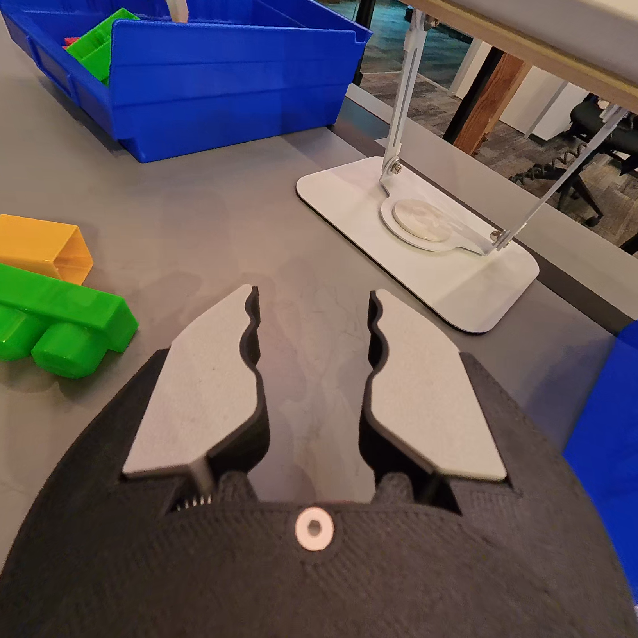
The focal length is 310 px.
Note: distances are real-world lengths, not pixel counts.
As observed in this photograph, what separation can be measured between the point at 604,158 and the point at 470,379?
4.633 meters

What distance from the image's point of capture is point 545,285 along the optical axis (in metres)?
0.312

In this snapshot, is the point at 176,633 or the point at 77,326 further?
the point at 77,326

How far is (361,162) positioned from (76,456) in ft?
1.257

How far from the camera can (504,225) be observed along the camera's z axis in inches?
14.42

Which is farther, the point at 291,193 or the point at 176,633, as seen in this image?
the point at 291,193

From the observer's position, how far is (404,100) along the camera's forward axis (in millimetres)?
275

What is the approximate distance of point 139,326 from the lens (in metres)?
0.185

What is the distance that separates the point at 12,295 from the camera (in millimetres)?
144

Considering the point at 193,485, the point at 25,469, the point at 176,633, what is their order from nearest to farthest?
the point at 176,633, the point at 193,485, the point at 25,469

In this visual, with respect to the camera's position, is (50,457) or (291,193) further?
(291,193)

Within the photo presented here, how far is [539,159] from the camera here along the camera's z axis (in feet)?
9.242

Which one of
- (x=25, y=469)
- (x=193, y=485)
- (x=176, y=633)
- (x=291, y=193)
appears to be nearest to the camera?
(x=176, y=633)

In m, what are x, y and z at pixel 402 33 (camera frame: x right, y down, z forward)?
(1.173, -4.016, 4.287)

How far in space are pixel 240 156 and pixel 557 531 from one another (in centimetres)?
35.5

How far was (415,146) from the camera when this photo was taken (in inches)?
17.48

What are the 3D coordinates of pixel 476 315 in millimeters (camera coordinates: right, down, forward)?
(128, -4, 256)

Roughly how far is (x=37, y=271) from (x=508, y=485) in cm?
22.0

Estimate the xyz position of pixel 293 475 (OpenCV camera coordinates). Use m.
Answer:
(-0.013, 0.077, 0.160)

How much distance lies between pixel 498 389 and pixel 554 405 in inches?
7.53

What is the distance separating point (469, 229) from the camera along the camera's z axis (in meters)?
0.325

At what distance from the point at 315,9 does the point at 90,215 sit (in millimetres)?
366

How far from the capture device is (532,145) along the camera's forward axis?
3.029 m
